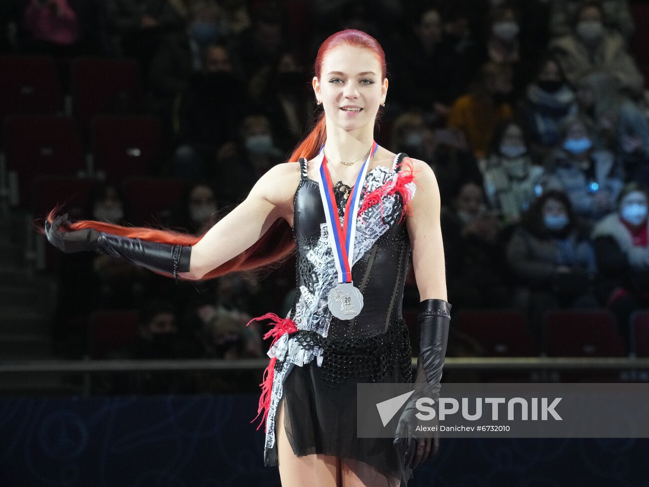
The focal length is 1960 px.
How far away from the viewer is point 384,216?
5.41m

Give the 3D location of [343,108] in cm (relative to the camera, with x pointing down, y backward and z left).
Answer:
(-38, -550, -5)

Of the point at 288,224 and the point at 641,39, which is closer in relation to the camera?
the point at 288,224

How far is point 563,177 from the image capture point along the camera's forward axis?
14392 millimetres

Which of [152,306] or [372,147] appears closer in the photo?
[372,147]

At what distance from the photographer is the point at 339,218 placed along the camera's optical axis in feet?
17.6

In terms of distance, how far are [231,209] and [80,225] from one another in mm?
1573

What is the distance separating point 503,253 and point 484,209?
0.75 metres

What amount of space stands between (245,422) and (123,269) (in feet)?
11.6

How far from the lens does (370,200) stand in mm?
5406

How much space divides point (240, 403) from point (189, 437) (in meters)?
0.28

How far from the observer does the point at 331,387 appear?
5.33 m

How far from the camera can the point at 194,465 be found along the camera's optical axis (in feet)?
29.2

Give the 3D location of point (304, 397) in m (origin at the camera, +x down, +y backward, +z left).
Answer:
(0.42, -5.38, 0.05)

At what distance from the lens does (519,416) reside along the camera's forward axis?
8645 mm

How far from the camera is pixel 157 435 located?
8917mm

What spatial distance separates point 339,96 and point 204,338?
5.84 metres

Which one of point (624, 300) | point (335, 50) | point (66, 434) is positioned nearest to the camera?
point (335, 50)

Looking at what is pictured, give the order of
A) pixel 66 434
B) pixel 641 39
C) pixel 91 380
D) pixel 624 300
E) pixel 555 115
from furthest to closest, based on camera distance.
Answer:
1. pixel 641 39
2. pixel 555 115
3. pixel 624 300
4. pixel 91 380
5. pixel 66 434

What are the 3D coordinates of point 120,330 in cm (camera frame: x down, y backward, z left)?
(51, -1155, 120)

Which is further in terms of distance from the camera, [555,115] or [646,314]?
[555,115]

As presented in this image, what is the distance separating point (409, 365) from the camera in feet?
18.1

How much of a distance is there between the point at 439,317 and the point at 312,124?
4.24 ft
